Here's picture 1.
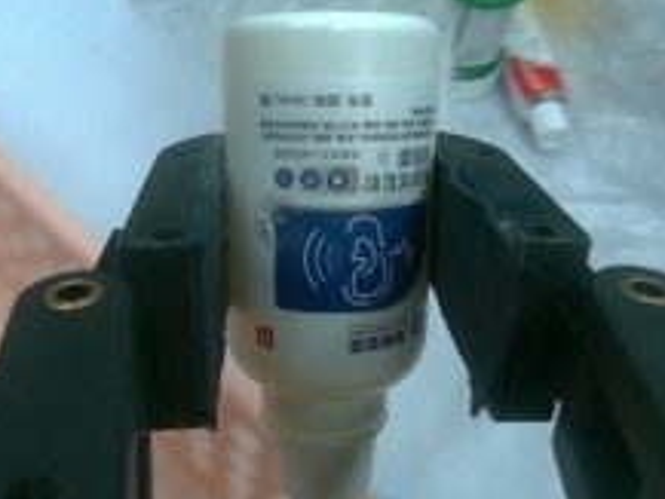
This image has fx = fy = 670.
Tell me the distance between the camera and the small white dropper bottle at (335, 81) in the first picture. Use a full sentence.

The small white dropper bottle at (335, 81) in the first picture is at a depth of 8cm.

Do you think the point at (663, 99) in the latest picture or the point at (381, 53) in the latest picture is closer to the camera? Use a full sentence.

Of the point at (381, 53) in the latest picture and the point at (663, 99) in the latest picture, the one nearer the lens is the point at (381, 53) in the latest picture.

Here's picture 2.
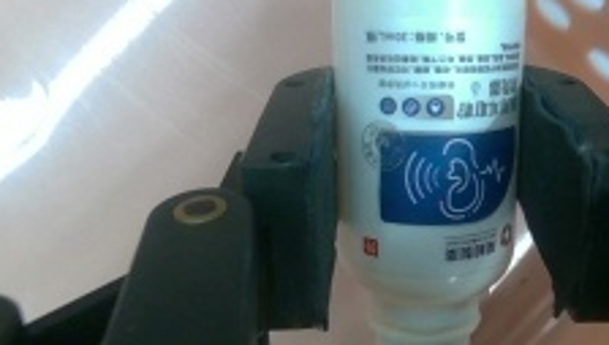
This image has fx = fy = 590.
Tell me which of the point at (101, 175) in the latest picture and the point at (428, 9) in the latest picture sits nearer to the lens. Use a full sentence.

Out of the point at (101, 175) in the latest picture and the point at (428, 9) in the latest picture, closest to the camera is the point at (428, 9) in the latest picture.

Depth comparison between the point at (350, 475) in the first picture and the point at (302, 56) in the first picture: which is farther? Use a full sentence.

From the camera's viewpoint, the farther of the point at (350, 475) in the first picture and the point at (302, 56) in the first picture is the point at (350, 475) in the first picture.

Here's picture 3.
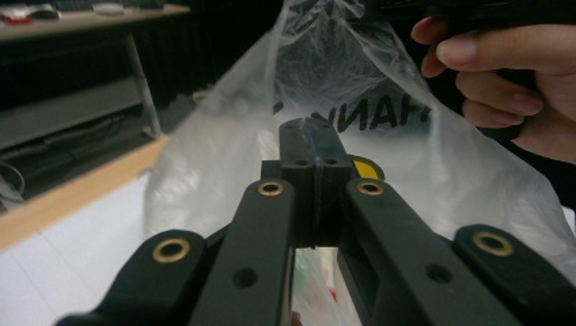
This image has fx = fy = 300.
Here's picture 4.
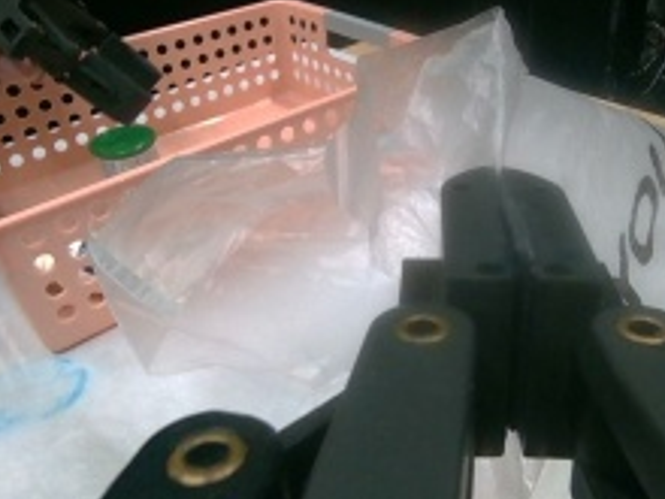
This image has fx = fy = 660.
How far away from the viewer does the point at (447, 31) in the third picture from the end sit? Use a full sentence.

Looking through the camera, the point at (447, 31) in the third picture from the end is about 8cm away.

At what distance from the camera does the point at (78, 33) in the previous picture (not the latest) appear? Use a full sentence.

The point at (78, 33) in the previous picture (not the latest) sits 88cm from the camera.

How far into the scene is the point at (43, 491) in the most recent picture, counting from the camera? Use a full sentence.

As far as I can tell, the point at (43, 491) in the most recent picture is 29cm from the camera.

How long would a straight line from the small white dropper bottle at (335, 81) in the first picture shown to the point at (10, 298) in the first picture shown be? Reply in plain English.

Straight-line distance, the small white dropper bottle at (335, 81) in the first picture shown to the point at (10, 298) in the first picture shown: 19cm.

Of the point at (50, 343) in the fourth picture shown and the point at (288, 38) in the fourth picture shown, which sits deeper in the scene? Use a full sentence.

Looking at the point at (50, 343) in the fourth picture shown and the point at (288, 38) in the fourth picture shown, the one further back is the point at (288, 38) in the fourth picture shown.

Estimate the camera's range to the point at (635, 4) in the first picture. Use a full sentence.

The depth of the point at (635, 4) in the first picture is 36cm.

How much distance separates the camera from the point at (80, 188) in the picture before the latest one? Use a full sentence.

In camera coordinates, the point at (80, 188) in the picture before the latest one has a depth of 41cm.

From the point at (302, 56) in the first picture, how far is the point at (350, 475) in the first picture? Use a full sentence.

The point at (350, 475) in the first picture lies at a distance from the point at (302, 56) in the first picture of about 6cm.

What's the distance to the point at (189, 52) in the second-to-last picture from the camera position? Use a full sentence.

The point at (189, 52) in the second-to-last picture sits 181cm from the camera.

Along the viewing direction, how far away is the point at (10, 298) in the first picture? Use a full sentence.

As far as I can tell, the point at (10, 298) in the first picture is 23cm from the camera.

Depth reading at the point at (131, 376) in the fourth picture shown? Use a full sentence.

As far as I can tell, the point at (131, 376) in the fourth picture shown is 33cm from the camera.

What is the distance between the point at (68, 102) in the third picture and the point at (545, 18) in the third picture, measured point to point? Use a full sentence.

The estimated distance from the point at (545, 18) in the third picture to the point at (68, 102) in the third picture is 174cm.

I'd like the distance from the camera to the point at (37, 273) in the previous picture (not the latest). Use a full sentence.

Along the camera's viewing axis, the point at (37, 273) in the previous picture (not the latest) is 29cm out.

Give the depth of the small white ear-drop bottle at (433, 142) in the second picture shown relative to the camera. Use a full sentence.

The depth of the small white ear-drop bottle at (433, 142) in the second picture shown is 8cm.

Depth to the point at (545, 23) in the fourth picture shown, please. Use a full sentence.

The distance from the camera to the point at (545, 23) in the fourth picture shown is 155cm.

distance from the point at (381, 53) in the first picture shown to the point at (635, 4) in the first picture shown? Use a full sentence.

The vector from the point at (381, 53) in the first picture shown to the point at (635, 4) in the first picture shown has a length of 34cm.

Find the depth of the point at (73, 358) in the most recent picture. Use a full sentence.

Along the camera's viewing axis, the point at (73, 358) in the most recent picture is 35cm out.

